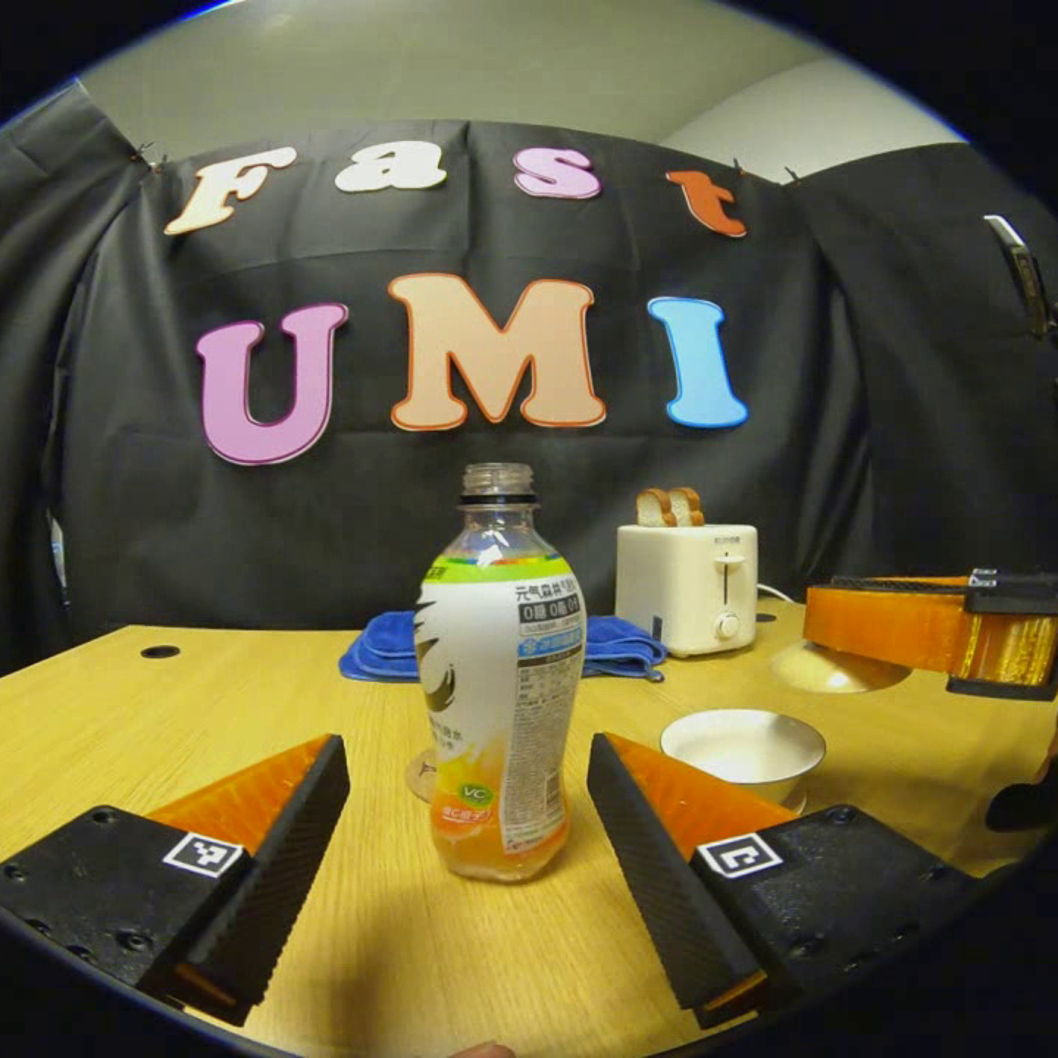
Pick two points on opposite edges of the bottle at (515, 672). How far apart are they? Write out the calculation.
Actual size ≈ 5.4 cm
Edges: (419, 672), (581, 672)
Size in pixels = 581 − 419 = 162 px
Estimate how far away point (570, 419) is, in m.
0.738
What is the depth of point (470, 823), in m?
0.152
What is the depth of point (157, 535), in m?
0.651
